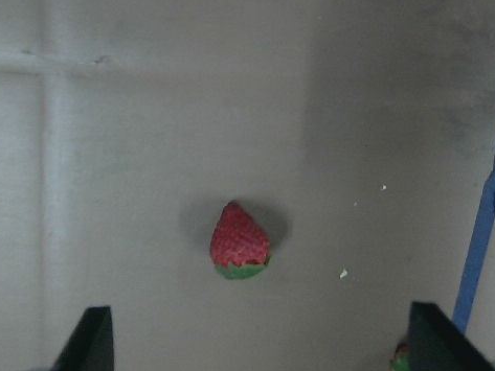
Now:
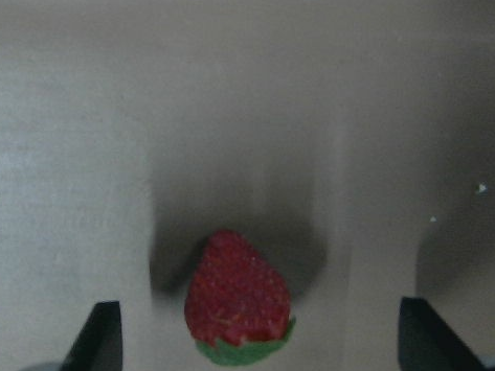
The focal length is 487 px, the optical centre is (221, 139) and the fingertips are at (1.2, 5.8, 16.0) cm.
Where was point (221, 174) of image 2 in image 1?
[232, 172]
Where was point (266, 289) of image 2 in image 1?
[256, 237]
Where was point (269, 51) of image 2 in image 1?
[264, 104]
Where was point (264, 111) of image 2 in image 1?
[259, 137]
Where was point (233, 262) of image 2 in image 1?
[237, 221]
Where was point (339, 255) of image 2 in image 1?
[299, 222]
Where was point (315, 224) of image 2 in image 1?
[285, 203]
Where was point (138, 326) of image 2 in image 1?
[178, 259]
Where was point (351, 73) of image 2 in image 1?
[310, 118]
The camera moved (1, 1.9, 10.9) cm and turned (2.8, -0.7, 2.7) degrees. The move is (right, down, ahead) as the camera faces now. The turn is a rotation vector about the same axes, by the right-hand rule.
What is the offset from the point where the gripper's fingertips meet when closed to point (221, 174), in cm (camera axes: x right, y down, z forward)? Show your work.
In image 1: (232, 172)
Lens distortion: small
Corrected for the turn = (232, 172) rotated by (-2.8, 0.7, -2.7) degrees = (240, 195)
Shift in y = 195 - 174 = 21 px
Pixels from centre = 195 - 139 = 56 px
Depth = (focal length * move down - pixels from centre * move ahead) / shift = (487 * 1.9 - 56 * 10.9) / 21 = (925.3 - 610.4) / 21 = 314.9 / 21 = 15.0 cm
Right of the camera = (x - centre x) * depth / focal length = (221 - 221) * 15.0 / 487 = 0.0 cm
Down from the camera = (y - centre y) * depth / focal length = (174 - 139) * 15.0 / 487 = 1.1 cm
From the fingertips = (right, down, depth) - fingertips = (0.0, 1.1, 15.0) - (1.2, 5.8, 16.0) = (-1.2, -4.7, -1.0) cm
Between the fingers? no
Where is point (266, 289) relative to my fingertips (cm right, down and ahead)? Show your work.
In image 1: (256, 237)
Lens distortion: small
Corrected for the turn = (256, 237) rotated by (-2.8, 0.7, -2.7) degrees = (268, 260)
Shift in y = 260 - 289 = -29 px
Pixels from centre = 260 - 139 = 121 px
Depth = (focal length * move down - pixels from centre * move ahead) / shift = (487 * 1.9 - 121 * 10.9) / (-29) = (925.3 - 1318.9) / (-29) = -393.6 / (-29) = 13.6 cm
Right of the camera = (x - centre x) * depth / focal length = (266 - 221) * 13.6 / 487 = 1.3 cm
Down from the camera = (y - centre y) * depth / focal length = (289 - 139) * 13.6 / 487 = 4.2 cm
From the fingertips = (right, down, depth) - fingertips = (1.3, 4.2, 13.6) - (1.2, 5.8, 16.0) = (0.1, -1.6, -2.4) cm
Between the fingers? maybe
